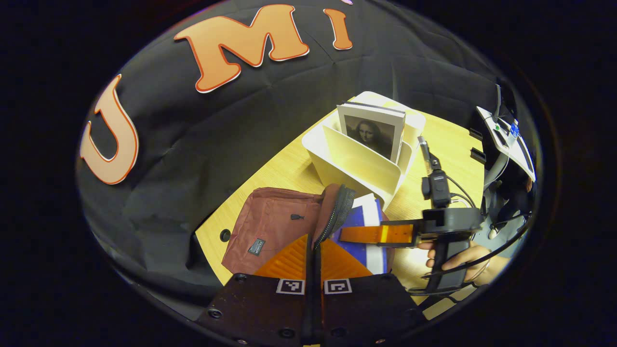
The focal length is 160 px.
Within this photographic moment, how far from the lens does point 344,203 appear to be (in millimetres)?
158

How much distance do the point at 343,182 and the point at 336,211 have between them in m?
0.22

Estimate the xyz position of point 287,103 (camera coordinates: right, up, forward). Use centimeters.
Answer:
(-7.5, 29.9, 49.6)

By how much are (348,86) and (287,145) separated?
0.49 metres

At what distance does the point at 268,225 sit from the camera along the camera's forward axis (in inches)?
14.56

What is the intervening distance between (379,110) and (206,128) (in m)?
0.44

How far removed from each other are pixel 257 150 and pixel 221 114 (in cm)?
21.2

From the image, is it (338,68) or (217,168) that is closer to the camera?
(217,168)

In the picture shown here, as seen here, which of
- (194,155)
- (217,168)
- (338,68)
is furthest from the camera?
(338,68)

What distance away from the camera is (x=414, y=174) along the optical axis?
1.345 feet

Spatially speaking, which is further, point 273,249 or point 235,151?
point 235,151

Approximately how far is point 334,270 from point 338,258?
16 millimetres

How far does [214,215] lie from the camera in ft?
1.71

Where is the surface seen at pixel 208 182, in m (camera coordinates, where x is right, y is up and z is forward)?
(-0.339, -0.023, 0.452)

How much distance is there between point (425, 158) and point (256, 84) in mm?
473

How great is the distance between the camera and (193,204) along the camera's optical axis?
0.44 metres

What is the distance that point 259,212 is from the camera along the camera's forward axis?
38.6 cm

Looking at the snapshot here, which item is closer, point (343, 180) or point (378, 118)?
point (378, 118)

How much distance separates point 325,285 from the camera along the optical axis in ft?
0.20

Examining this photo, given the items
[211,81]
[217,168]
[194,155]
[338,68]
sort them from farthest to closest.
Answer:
[338,68]
[217,168]
[194,155]
[211,81]

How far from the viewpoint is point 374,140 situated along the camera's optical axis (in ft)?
1.13

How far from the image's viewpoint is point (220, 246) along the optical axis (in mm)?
438

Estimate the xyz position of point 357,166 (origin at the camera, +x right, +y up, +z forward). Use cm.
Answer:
(14.3, 3.4, 42.7)
